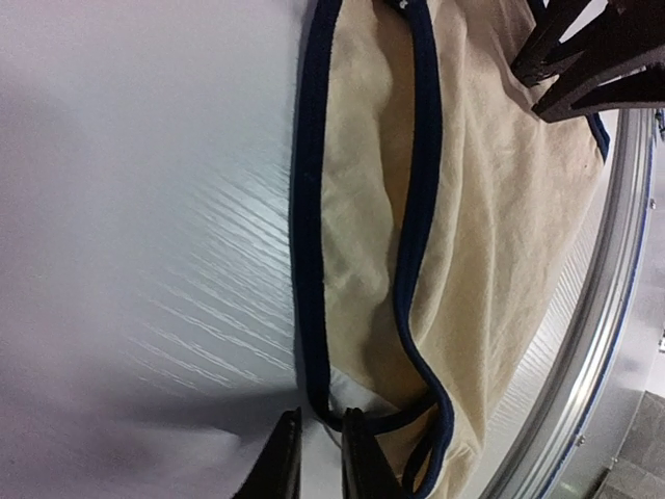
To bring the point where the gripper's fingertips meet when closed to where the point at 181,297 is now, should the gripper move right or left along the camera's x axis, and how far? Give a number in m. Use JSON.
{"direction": "left", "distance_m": 0.034}

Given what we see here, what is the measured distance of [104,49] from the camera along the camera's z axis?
0.213ft

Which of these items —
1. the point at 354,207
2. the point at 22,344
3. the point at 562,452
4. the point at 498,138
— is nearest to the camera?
the point at 22,344

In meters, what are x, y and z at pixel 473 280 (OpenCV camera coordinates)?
(0.054, 0.013, 0.119)

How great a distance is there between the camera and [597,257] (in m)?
0.21

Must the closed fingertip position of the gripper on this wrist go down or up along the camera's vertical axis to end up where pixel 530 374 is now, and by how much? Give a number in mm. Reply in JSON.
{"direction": "down", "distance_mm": 23}

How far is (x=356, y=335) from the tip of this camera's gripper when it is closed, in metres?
0.03

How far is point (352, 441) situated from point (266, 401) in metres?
0.03

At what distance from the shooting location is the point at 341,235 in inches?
3.82

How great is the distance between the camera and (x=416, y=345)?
0.11 meters

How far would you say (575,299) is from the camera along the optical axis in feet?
0.62

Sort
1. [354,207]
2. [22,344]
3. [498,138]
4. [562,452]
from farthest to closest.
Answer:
[562,452] → [498,138] → [354,207] → [22,344]

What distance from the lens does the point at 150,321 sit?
7.8 centimetres

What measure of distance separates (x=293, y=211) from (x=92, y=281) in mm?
53

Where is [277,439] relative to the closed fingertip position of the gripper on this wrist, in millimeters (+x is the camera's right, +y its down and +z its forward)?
(-11, -4, -15)

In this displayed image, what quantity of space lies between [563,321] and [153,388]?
0.22 meters

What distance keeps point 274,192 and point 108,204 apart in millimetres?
42

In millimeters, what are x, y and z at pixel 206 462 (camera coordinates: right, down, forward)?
(-34, 64, 87)

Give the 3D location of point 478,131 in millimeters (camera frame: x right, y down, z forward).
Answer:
(58, -41, 118)

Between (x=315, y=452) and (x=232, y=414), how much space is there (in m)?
0.04

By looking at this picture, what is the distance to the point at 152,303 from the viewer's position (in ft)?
0.26

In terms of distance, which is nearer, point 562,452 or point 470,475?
point 470,475

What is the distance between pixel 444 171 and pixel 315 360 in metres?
0.07

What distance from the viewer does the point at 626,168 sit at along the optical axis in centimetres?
22.5

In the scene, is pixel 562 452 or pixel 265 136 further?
pixel 562 452

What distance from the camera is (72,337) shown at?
0.07 m

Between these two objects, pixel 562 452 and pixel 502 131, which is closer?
pixel 502 131
